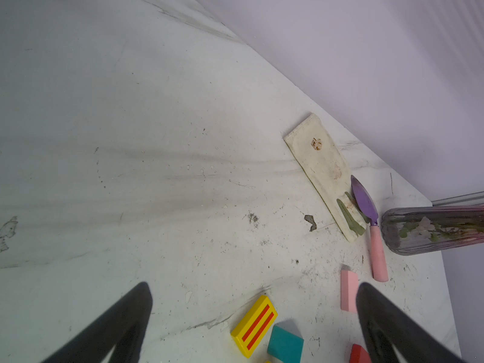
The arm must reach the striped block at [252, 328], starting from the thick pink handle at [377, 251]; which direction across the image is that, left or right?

left

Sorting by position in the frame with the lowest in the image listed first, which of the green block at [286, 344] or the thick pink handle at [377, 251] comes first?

the green block

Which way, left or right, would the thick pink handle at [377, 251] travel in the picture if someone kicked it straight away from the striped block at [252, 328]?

right

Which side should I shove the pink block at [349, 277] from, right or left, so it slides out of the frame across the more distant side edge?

right

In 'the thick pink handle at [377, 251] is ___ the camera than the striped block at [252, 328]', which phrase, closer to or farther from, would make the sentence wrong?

closer to

